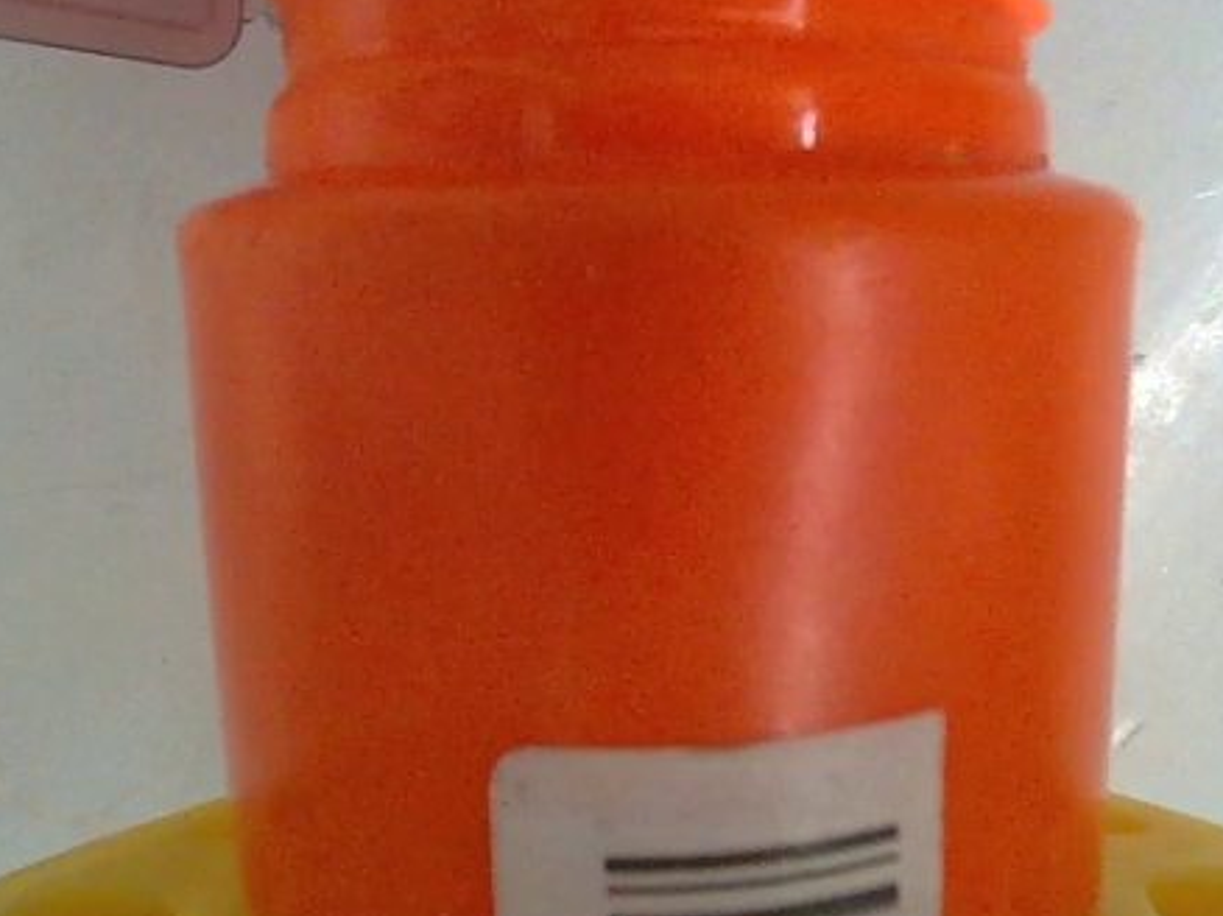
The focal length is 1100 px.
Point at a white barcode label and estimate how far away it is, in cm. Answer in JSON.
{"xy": [719, 911], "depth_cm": 5.4}
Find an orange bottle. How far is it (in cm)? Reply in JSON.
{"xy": [657, 330], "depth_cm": 5.0}
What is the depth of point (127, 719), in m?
0.124
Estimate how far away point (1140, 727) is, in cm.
12.4
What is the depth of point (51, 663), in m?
0.122
